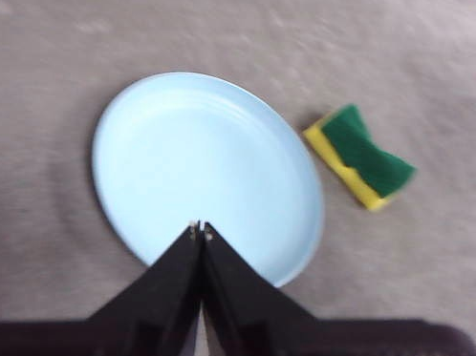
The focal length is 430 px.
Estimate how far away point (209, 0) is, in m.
0.513
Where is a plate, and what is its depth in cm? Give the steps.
Location: (189, 148)
Edge pixels: (92, 155), (320, 193)
Span in pixels = sqrt((320 - 92)^2 + (193 - 155)^2) = 231 px
Actual span: about 20.0 cm
Distance = focal length * actual span / span in pixels = 430 * 20.0 / 231 = 37.2 cm
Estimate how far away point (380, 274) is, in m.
0.407
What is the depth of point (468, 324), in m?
0.421
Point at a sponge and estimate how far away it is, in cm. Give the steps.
Location: (372, 172)
Edge pixels: (324, 117), (395, 193)
Span in pixels = sqrt((395 - 324)^2 + (193 - 117)^2) = 104 px
Actual span: about 10.2 cm
Distance = focal length * actual span / span in pixels = 430 * 10.2 / 104 = 42.2 cm
